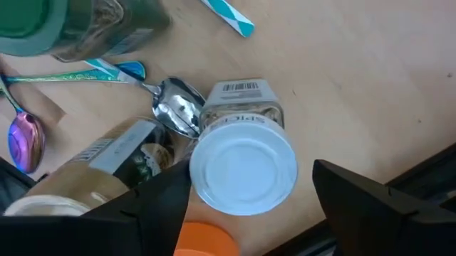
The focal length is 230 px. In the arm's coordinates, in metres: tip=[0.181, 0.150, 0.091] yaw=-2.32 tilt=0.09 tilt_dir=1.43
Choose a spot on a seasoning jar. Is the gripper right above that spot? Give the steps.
Seasoning jar: pixel (243, 159)
Where the gripper would land: (251, 168)
Offset right in the picture ≈ -0.004 m
Offset up in the picture ≈ 0.013 m
Picture right, in the arm's axes = (cos(yaw), sin(yaw)) = (cos(-2.32), sin(-2.32)) = (-0.681, -0.732)
Picture up, in the arm's axes = (-sin(yaw), cos(yaw)) = (0.732, -0.681)
Move = offset right × picture right + offset up × picture up = -0.004 × (-0.681, -0.732) + 0.013 × (0.732, -0.681) = (0.012, -0.006) m
New position = tip + move = (0.181, 0.150) + (0.012, -0.006) = (0.193, 0.144) m
Distance to move = √(0.012² + (-0.006)²) = 0.013 m
Lined up (within 0.02 m)? 0.013 < 0.02, so yes
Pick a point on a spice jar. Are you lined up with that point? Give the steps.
Spice jar: pixel (127, 156)
Where the gripper would land: (251, 168)
Offset right in the picture ≈ -0.075 m
Offset up in the picture ≈ -0.011 m, ignoring height (the point only appears above the landing spot because of the viewpoint)
Picture right, in the arm's axes = (cos(yaw), sin(yaw)) = (cos(-2.32), sin(-2.32)) = (-0.681, -0.732)
Picture up, in the arm's axes = (-sin(yaw), cos(yaw)) = (0.732, -0.681)
Move = offset right × picture right + offset up × picture up = -0.075 × (-0.681, -0.732) + (-0.011) × (0.732, -0.681) = (0.043, 0.062) m
New position = tip + move = (0.181, 0.150) + (0.043, 0.062) = (0.224, 0.212) m
Distance to move = √(0.043² + 0.062²) = 0.075 m
Lined up (within 0.02 m)? 0.075 ≥ 0.02, so no
